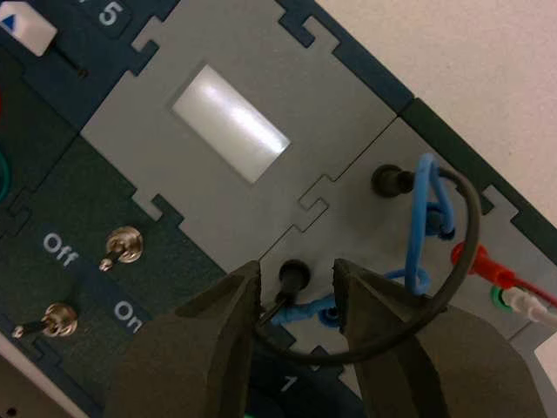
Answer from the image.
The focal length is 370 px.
Prompt: Guess how far pixel x=251, y=205 is from the lens.
Response: 16.2 cm

Prompt: I'd like the distance from the camera to pixel x=329, y=252.
Response: 16.0 cm

Prompt: Guess how far pixel x=37, y=125 is from the lens.
Response: 16.9 cm

Prompt: I wonder if pixel x=262, y=394 is further away from the camera than pixel x=533, y=126. Write 1 for yes and 0 for no.
Response: 0

